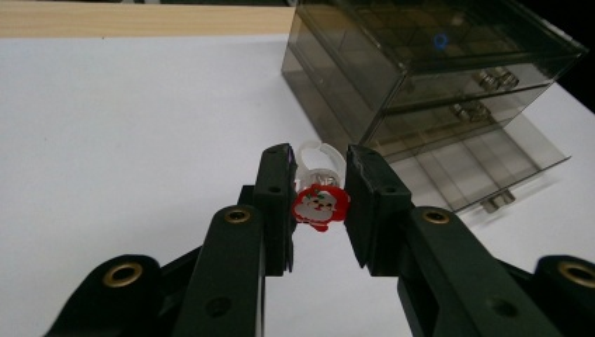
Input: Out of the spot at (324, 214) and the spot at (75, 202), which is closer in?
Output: The spot at (324, 214)
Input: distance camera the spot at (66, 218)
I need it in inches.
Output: About 7.4 inches
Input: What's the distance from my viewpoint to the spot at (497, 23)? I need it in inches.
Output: About 12.6 inches
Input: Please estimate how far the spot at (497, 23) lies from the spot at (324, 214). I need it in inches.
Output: About 13.6 inches
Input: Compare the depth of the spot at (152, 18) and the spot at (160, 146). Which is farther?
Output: The spot at (152, 18)
